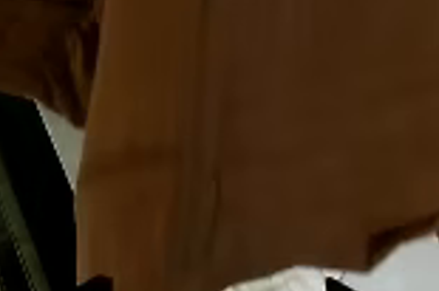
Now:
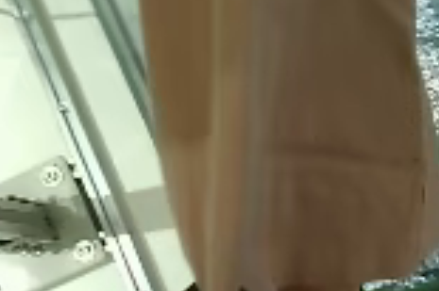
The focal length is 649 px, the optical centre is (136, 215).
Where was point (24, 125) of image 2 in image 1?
out of view
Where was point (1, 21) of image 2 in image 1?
out of view
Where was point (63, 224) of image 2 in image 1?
out of view
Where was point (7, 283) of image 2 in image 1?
out of view
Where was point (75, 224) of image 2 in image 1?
out of view
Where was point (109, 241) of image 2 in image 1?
out of view
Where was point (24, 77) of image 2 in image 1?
out of view
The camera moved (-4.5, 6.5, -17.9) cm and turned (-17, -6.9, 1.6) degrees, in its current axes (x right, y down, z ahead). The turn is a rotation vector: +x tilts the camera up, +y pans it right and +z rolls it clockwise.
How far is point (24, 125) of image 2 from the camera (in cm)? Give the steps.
Match in image 1: out of view, so can't triangulate
Depth: about 56.7 cm
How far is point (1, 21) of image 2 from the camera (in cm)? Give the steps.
Match in image 1: out of view, so can't triangulate
Depth: about 57.4 cm
